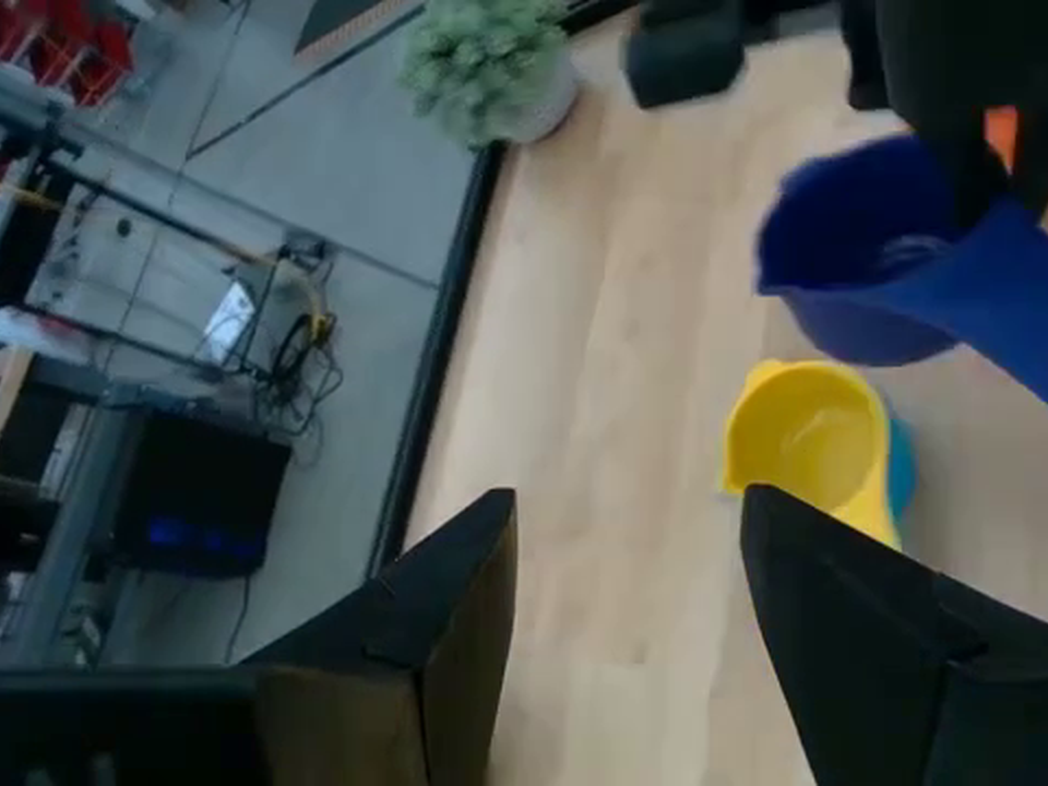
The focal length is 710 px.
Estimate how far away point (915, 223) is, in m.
0.24
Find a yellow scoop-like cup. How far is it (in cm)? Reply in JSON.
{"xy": [815, 435], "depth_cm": 36.2}
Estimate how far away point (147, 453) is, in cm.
223.3
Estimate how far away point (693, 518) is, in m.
0.42
